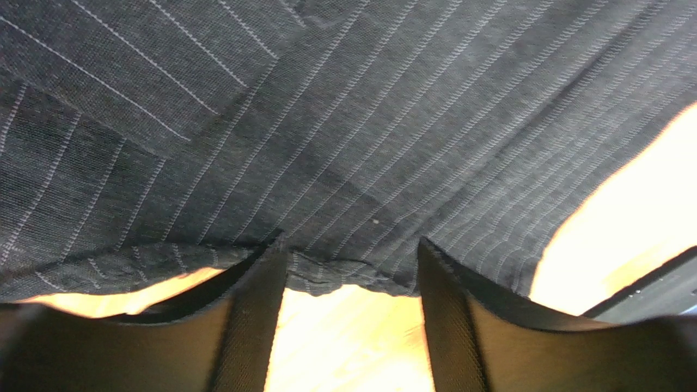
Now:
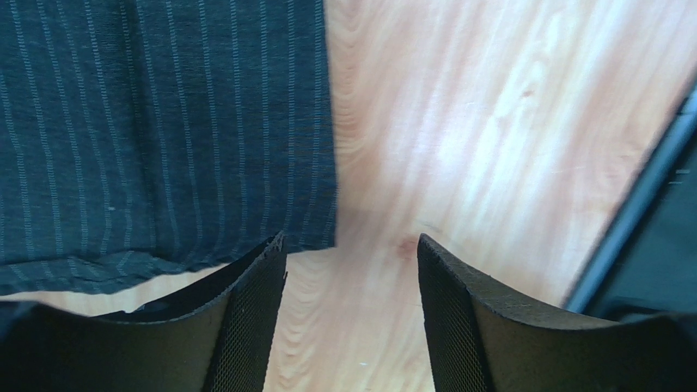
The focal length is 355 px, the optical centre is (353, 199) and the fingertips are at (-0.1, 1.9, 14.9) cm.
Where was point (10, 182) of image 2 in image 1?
[309, 167]
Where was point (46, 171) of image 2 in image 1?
[349, 170]
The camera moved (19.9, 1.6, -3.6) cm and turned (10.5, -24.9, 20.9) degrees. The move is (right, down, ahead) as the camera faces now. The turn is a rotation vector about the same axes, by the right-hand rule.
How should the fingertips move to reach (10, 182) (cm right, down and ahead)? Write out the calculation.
In image 1: (309, 167)
Lens distortion: small
With the camera's turn undone = (309, 167) rotated by (-10.5, 24.9, -20.9) degrees = (467, 221)
Shift in x = 467 - 10 = 457 px
Pixels from centre = 467 - 353 = 114 px
Depth = (focal length · move right - pixels from centre · move ahead) / shift = (355 · 19.9 - 114 · (-3.6)) / 457 = (7064.5 - (-410.4)) / 457 = 7474.9 / 457 = 16.4 cm
Right of the camera ≈ -16.1 cm
Down from the camera ≈ -0.8 cm
From the fingertips = (right, down, depth) - fingertips = (-16.1, -0.8, 16.4) - (-0.1, 1.9, 14.9) = (-16.0, -2.7, 1.5) cm
Between the fingers? no
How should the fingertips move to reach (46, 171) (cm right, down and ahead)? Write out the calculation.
In image 1: (349, 170)
Lens distortion: small
With the camera's turn undone = (349, 170) rotated by (-10.5, 24.9, -20.9) degrees = (511, 209)
Shift in x = 511 - 46 = 465 px
Pixels from centre = 511 - 353 = 158 px
Depth = (focal length · move right - pixels from centre · move ahead) / shift = (355 · 19.9 - 158 · (-3.6)) / 465 = (7064.5 - (-568.8)) / 465 = 7633.3 / 465 = 16.4 cm
Right of the camera ≈ -14.4 cm
Down from the camera ≈ -1.3 cm
From the fingertips = (right, down, depth) - fingertips = (-14.4, -1.3, 16.4) - (-0.1, 1.9, 14.9) = (-14.3, -3.2, 1.5) cm
Between the fingers? no
